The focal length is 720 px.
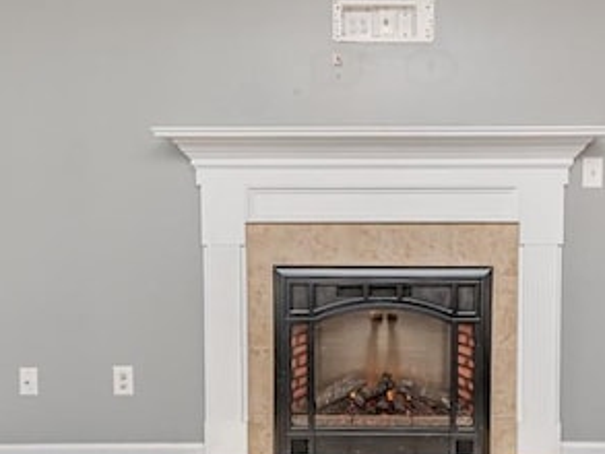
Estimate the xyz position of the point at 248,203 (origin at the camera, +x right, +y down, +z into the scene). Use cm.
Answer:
(-22, -10, 305)

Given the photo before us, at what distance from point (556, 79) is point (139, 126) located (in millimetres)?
1740

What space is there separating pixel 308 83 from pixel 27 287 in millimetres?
1462

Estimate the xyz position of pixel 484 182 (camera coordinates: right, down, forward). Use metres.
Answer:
(0.76, -0.19, 2.94)

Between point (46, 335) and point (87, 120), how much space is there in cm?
92

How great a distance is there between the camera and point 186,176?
10.1ft

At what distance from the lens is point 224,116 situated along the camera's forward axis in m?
3.04

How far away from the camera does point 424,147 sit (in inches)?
114

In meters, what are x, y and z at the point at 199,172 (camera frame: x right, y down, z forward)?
(-0.42, -0.23, 3.04)

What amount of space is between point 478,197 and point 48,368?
1953 mm

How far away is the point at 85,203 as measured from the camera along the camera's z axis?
10.3 feet

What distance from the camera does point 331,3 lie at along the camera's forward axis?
9.74 feet

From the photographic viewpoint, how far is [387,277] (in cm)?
303

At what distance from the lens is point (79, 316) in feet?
10.4

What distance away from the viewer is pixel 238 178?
3.03 m

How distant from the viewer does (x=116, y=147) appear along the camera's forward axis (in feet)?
10.2

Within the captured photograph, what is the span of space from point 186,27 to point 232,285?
1084 mm

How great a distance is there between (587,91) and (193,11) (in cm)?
166
